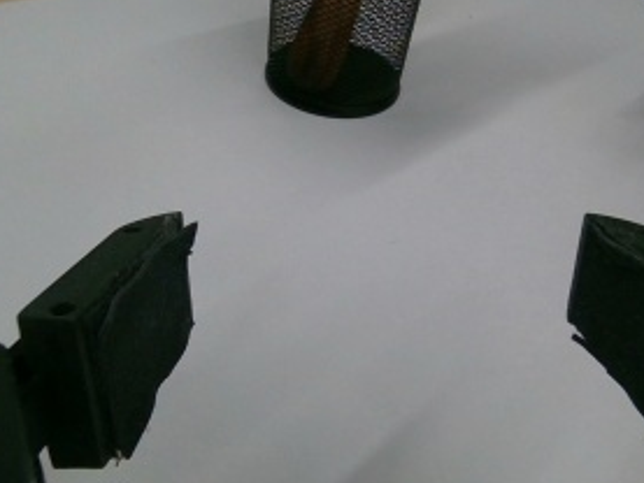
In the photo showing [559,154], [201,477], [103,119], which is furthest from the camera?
[559,154]

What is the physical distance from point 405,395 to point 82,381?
126 mm

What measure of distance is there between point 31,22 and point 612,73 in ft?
1.321

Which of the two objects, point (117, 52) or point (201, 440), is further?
point (117, 52)

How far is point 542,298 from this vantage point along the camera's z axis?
0.211 meters

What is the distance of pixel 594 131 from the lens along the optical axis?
1.012 ft

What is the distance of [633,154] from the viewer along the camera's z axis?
0.294 meters

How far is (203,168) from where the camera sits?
244 millimetres

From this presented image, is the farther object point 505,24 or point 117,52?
point 505,24

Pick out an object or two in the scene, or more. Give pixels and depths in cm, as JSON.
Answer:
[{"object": "brown wooden hairbrush", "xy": [328, 19], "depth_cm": 24.9}]

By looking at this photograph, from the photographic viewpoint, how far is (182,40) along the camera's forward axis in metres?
0.327

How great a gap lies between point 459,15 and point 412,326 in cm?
31.3

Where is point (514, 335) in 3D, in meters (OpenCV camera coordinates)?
(0.077, 0.037, 0.196)

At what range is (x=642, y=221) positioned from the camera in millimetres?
253

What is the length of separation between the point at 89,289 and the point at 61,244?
147 millimetres

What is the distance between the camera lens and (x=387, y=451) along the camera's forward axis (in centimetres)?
16.1

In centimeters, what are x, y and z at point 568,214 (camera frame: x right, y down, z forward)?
(12.6, -1.4, 25.0)

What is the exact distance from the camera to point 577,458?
0.540 ft
